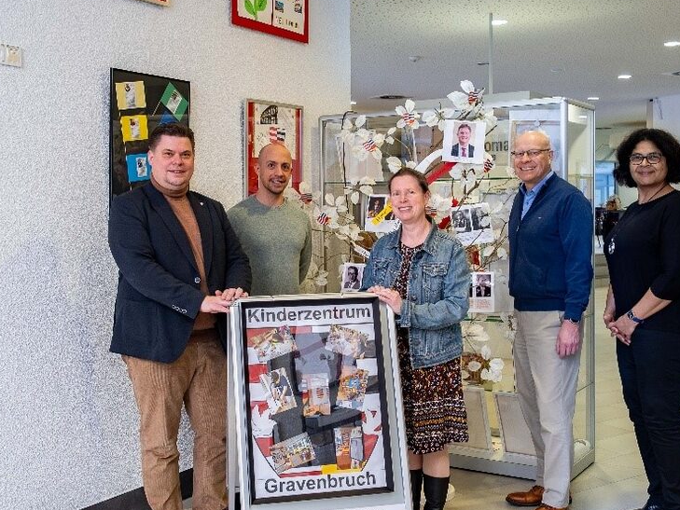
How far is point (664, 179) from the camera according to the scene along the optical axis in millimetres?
3362

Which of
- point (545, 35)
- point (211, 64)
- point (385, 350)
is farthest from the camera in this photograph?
point (545, 35)

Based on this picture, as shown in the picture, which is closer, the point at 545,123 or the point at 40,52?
the point at 40,52

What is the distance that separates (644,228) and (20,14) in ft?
8.09

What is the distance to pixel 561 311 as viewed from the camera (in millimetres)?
3508

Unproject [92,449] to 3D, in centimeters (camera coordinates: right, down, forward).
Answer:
(-99, 78, 329)

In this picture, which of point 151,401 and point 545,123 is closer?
point 151,401

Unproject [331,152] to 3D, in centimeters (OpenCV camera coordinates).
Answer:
(-5, -55, 449)

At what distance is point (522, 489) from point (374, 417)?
1429 mm

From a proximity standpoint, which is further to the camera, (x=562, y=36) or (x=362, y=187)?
(x=562, y=36)

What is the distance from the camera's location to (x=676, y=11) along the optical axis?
26.5ft

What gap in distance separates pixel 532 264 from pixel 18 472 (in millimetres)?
2178

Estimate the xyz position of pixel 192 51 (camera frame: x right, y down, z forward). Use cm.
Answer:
(-66, -91, 372)

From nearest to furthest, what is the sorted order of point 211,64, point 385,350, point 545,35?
1. point 385,350
2. point 211,64
3. point 545,35

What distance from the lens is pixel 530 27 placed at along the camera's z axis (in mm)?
8631

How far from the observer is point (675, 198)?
3.30 metres

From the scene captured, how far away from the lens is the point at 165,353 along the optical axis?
294cm

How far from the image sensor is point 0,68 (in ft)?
9.50

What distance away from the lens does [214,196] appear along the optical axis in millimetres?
3878

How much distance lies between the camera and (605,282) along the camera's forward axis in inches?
519

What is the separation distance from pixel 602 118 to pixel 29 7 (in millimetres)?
16162

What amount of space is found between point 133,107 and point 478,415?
88.1 inches

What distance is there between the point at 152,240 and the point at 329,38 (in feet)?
6.80
